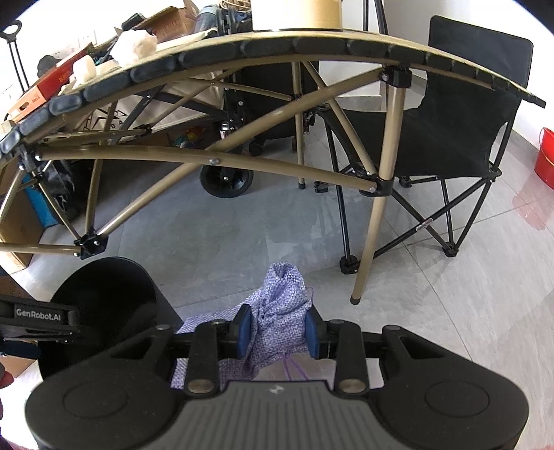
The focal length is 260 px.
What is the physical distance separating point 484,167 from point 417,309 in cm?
35.4

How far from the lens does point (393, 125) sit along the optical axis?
24.7 centimetres

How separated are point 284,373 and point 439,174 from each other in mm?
478

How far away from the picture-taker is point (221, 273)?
2.044ft

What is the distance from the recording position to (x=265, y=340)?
121 millimetres

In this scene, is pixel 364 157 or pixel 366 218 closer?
pixel 364 157

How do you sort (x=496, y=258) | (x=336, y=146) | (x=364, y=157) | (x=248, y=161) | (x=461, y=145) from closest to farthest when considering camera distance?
(x=248, y=161) < (x=364, y=157) < (x=461, y=145) < (x=496, y=258) < (x=336, y=146)

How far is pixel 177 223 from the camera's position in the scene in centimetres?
75.2

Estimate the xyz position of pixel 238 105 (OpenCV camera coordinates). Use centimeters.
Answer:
(-10.8, -38.6, 61.1)

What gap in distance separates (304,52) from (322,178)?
17.7cm

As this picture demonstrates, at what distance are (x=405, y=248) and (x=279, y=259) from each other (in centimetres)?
33.8

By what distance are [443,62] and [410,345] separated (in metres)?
0.185

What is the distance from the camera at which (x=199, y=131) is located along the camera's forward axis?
1096 mm

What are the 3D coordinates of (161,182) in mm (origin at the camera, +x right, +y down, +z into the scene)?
(-128, -73, 254)

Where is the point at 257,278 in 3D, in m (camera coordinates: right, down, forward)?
(-0.050, 0.068, 0.607)

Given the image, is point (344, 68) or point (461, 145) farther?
point (344, 68)

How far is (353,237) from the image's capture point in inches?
26.39

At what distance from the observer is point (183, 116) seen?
63.2 centimetres

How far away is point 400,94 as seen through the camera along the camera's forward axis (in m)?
0.216

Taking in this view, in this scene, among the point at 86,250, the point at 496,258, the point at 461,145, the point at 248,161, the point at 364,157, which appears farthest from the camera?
the point at 496,258

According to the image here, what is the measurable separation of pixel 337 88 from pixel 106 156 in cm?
23.5

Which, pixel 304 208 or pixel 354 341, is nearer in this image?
pixel 354 341

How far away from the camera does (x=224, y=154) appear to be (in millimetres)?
235
